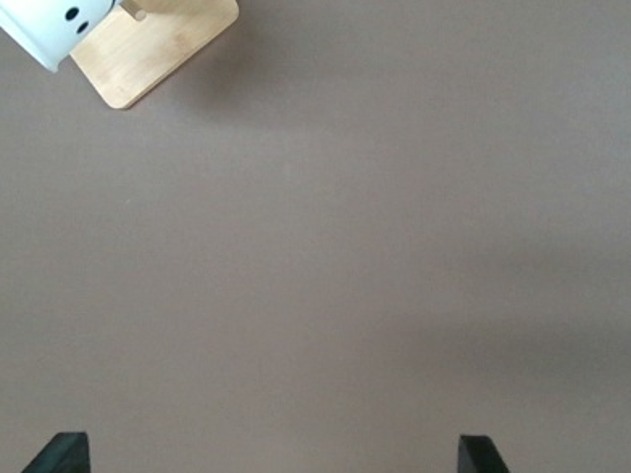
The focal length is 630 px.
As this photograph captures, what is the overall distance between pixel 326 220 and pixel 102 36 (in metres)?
0.282

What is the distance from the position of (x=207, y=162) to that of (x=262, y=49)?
12.2 centimetres

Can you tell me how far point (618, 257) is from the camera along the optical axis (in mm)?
603

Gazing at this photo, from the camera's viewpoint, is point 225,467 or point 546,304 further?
point 225,467

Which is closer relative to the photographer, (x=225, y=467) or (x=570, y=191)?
(x=570, y=191)

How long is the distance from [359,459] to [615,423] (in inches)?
10.16

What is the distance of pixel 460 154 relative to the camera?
0.602 metres

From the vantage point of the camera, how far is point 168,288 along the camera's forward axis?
0.636m

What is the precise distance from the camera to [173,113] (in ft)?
2.022

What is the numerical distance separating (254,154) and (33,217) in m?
0.238

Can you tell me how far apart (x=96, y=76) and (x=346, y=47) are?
0.245 meters

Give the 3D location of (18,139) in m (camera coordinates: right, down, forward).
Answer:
(-0.301, -0.098, 0.630)

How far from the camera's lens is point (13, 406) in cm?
66.0

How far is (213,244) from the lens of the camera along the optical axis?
62.8 centimetres

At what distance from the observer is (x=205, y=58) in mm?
609

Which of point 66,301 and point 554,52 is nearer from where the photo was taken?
point 554,52

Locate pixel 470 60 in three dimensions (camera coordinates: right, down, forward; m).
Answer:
(0.147, -0.167, 0.592)

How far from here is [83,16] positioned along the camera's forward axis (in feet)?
1.151

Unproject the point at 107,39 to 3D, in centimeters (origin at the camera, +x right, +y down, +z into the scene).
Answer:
(-20.2, -19.1, 60.2)

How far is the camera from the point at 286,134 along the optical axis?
61.1 centimetres

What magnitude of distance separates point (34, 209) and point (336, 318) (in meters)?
0.327
